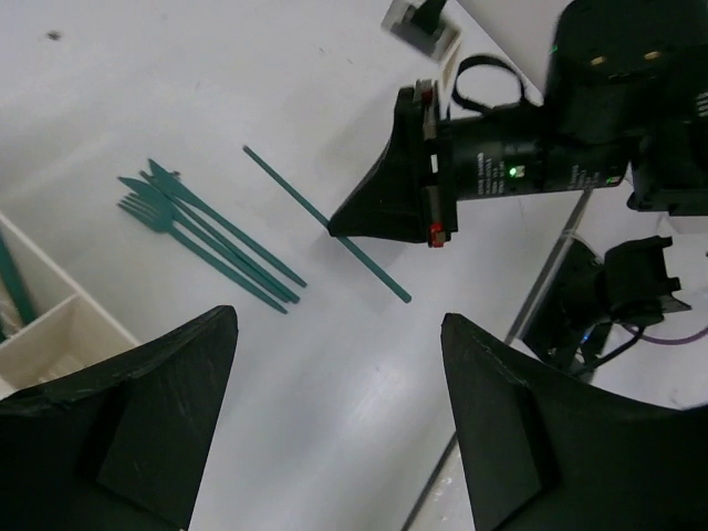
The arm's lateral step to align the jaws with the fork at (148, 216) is 18cm to the left.
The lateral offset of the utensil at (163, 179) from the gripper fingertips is 17cm to the left.
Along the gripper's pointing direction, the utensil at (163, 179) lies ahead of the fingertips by 24cm.
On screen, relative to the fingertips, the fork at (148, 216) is higher.
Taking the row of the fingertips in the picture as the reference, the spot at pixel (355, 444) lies below it.
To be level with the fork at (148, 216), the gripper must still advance 20cm.
